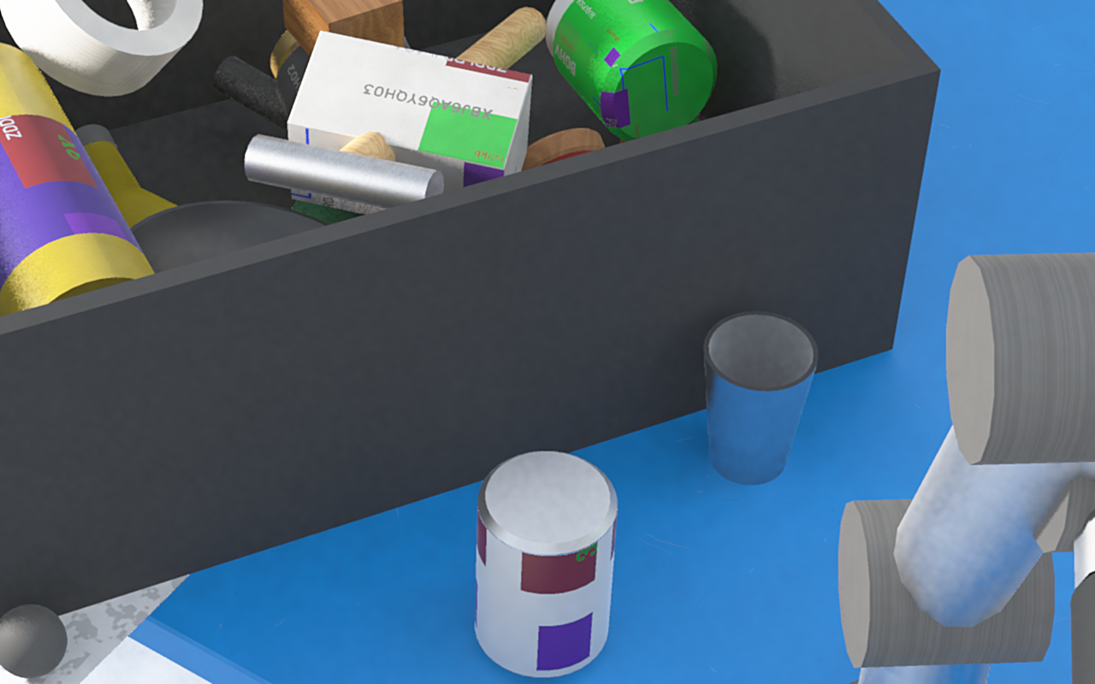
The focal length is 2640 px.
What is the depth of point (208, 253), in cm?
156.0
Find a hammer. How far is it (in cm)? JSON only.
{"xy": [369, 151], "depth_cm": 147.9}
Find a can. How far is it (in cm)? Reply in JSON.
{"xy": [544, 563], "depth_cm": 137.5}
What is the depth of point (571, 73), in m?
1.667
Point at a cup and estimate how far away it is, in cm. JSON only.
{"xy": [753, 413], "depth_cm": 150.2}
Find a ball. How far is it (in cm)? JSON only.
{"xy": [32, 641], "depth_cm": 140.7}
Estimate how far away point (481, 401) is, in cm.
150.2
